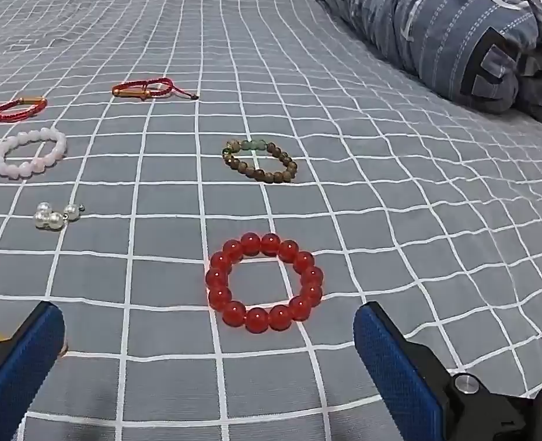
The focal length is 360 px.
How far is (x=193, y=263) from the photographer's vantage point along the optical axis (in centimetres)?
22.4

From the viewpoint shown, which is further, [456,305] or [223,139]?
[223,139]

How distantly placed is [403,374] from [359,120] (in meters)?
0.358

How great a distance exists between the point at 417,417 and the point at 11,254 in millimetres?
239

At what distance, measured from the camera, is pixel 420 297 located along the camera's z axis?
9.06 inches

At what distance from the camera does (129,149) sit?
29.5 cm

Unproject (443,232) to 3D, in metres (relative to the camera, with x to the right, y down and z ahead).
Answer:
(0.147, 0.011, 0.280)

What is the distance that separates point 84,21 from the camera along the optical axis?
0.654 m

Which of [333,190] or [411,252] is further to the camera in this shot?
[333,190]

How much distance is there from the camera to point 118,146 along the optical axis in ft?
0.976

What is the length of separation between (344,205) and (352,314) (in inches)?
4.05

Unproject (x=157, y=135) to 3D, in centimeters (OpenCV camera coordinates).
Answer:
(-10.5, -8.0, 31.8)

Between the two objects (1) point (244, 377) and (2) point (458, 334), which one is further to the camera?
(2) point (458, 334)

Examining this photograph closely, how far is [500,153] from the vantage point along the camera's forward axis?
0.398 m

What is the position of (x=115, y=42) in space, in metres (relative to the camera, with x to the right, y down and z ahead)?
(-0.277, -0.330, 0.560)

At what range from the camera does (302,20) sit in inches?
32.34

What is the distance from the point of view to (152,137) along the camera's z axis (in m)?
0.315

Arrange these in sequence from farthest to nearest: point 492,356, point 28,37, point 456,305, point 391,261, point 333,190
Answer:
point 28,37 → point 333,190 → point 391,261 → point 456,305 → point 492,356

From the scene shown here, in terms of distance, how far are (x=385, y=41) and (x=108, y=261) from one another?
0.682 meters

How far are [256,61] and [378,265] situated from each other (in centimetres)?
41.7

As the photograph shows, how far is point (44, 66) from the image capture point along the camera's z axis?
44.4 centimetres

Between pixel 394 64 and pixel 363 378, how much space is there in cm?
67.2

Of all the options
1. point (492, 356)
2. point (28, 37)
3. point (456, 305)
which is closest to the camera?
point (492, 356)
